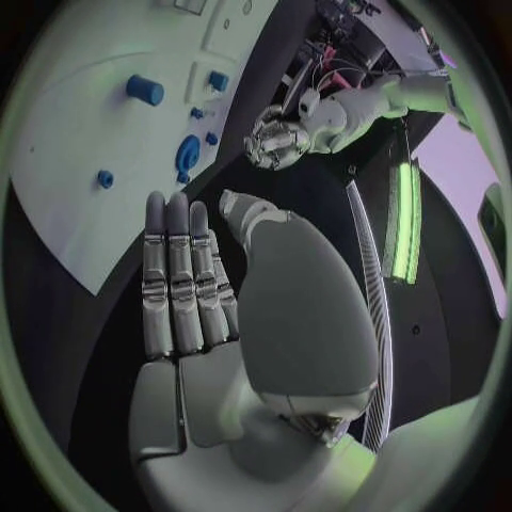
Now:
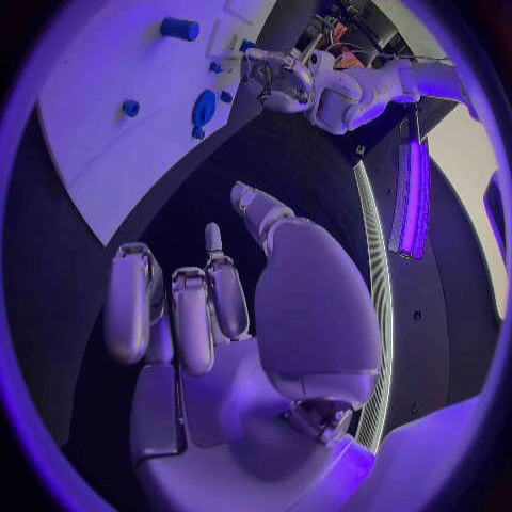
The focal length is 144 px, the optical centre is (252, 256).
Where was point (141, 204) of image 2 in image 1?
[128, 252]
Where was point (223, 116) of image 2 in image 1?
[210, 158]
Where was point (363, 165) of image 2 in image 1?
[355, 185]
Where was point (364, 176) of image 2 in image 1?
[356, 196]
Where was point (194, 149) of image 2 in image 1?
[181, 192]
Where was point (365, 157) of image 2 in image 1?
[357, 176]
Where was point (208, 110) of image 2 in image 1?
[192, 155]
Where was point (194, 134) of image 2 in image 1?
[179, 180]
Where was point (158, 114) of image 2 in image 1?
[137, 171]
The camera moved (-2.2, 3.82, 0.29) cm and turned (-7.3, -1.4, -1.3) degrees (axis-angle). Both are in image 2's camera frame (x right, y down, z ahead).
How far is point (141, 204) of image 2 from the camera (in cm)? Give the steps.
Match in image 1: (128, 252)
Lens distortion: too large to triangulate
Depth by eye ~ 21.0 cm
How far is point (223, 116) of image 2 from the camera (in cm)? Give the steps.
Match in image 1: (210, 158)
Lens distortion: too large to triangulate
Depth by eye ~ 31.2 cm
